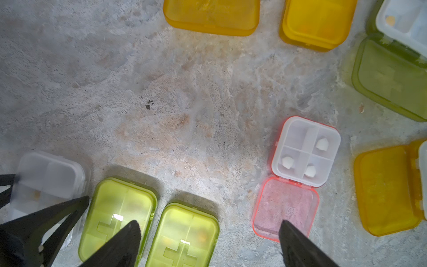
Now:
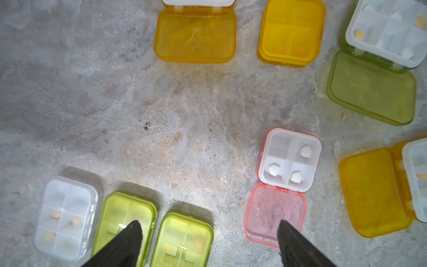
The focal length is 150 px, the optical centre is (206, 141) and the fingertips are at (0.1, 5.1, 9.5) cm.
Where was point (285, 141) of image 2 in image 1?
[302, 132]
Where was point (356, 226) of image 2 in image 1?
[365, 224]
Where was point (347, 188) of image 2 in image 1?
[361, 184]
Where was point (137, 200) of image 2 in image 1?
[135, 188]
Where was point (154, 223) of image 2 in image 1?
[154, 214]
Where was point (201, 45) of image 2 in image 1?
[217, 15]
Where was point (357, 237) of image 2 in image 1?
[364, 235]
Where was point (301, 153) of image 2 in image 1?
[317, 145]
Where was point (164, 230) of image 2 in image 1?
[165, 222]
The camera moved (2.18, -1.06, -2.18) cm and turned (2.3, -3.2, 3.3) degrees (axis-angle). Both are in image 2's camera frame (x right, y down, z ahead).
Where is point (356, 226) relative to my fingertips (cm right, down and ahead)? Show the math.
Match in image 1: (365, 224)
Lens distortion: small
Without the rotation = (365, 224) rotated by (-2.3, 3.2, -3.3) degrees = (393, 227)
Shift in x = 393 - 356 = 37 px
Pixels from centre = 393 - 206 = 187 px
Depth = (focal length * move right - pixels from centre * move ahead) / shift = (150 * 2.18 - 187 * (-2.18)) / 37 = (327 - (-407.66)) / 37 = 734.66 / 37 = 19.9 cm
Right of the camera: about 20.0 cm
Down from the camera: about 10.6 cm
Offset = (right, down, depth) - fingertips = (20.0, 10.6, 19.9) - (0.1, 5.1, 9.5) = (19.9, 5.5, 10.4) cm
Between the fingers? no
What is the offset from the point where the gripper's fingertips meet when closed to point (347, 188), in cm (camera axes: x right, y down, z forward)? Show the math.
Match in image 1: (361, 184)
Lens distortion: small
Without the rotation = (361, 184) rotated by (-2.3, 3.2, -3.3) degrees = (384, 184)
Shift in x = 384 - 347 = 37 px
Pixels from centre = 384 - 206 = 178 px
Depth = (focal length * move right - pixels from centre * move ahead) / shift = (150 * 2.18 - 178 * (-2.18)) / 37 = (327 - (-388.04)) / 37 = 715.04 / 37 = 19.3 cm
Right of the camera: about 18.2 cm
Down from the camera: about 5.6 cm
Offset = (right, down, depth) - fingertips = (18.2, 5.6, 19.3) - (0.1, 5.1, 9.5) = (18.1, 0.5, 9.8) cm
Between the fingers? no
